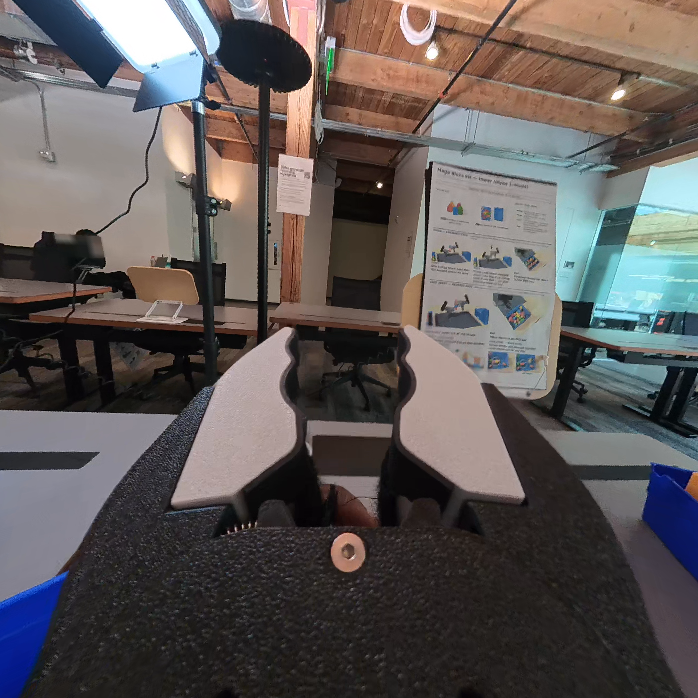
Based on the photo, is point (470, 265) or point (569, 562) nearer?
point (569, 562)

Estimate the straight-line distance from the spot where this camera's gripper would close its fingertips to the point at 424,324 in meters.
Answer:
0.451

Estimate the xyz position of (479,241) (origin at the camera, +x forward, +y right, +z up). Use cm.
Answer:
(58.5, 26.1, 21.4)

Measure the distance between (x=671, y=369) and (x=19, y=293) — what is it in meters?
4.762

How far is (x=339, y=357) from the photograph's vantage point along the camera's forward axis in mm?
2207

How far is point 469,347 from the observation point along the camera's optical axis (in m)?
0.578

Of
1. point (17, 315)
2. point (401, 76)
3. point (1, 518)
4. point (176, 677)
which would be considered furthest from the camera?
point (401, 76)

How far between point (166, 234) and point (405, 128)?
3.997 metres

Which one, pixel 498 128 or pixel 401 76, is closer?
pixel 401 76

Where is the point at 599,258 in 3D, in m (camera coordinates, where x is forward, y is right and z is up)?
(4.856, 4.151, 1.504)

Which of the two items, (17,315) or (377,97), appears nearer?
(17,315)

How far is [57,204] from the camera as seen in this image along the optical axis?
3.907m

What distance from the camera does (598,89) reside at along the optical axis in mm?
3514

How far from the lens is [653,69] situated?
3.115 metres

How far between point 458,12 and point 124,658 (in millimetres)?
3682

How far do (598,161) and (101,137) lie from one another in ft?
23.325

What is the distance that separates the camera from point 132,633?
0.136 feet

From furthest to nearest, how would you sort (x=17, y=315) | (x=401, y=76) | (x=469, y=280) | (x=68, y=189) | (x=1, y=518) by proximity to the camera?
(x=68, y=189), (x=401, y=76), (x=17, y=315), (x=469, y=280), (x=1, y=518)

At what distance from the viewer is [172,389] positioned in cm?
230.2

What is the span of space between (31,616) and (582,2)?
429.6cm

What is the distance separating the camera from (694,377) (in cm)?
255.9

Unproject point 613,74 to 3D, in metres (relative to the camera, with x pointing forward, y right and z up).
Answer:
(3.249, 2.934, 3.043)

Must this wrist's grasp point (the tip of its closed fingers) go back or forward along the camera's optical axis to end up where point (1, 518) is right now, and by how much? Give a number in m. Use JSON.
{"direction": "forward", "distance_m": 0.235}

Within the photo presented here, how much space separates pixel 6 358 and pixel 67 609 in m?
3.074

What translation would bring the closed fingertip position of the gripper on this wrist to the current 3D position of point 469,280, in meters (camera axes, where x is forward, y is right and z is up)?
(0.434, 0.238, 0.126)

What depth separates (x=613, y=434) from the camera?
2.662ft

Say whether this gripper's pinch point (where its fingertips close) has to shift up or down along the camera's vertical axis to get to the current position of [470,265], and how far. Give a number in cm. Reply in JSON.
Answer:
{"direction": "up", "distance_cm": 15.6}
